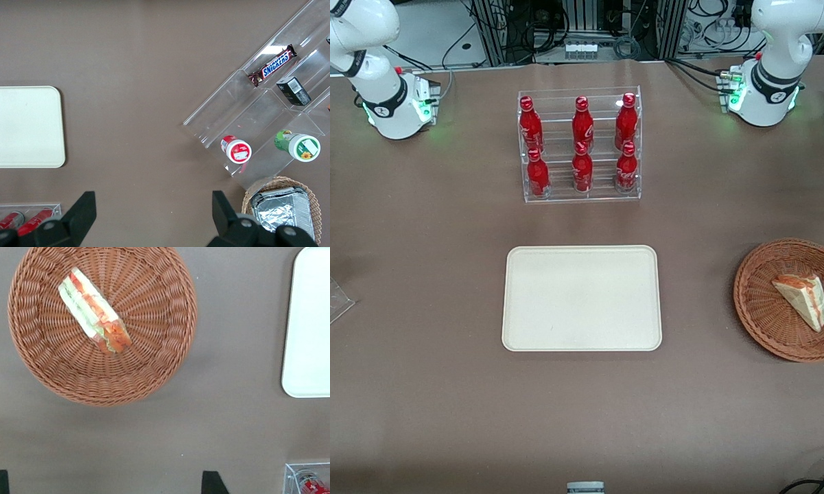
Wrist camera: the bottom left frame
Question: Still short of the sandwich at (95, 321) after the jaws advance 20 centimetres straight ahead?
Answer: yes

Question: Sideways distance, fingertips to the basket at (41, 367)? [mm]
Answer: 134 millimetres to the left

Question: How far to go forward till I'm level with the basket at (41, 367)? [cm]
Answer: about 37.3 centimetres

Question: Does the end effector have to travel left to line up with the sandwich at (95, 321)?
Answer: yes

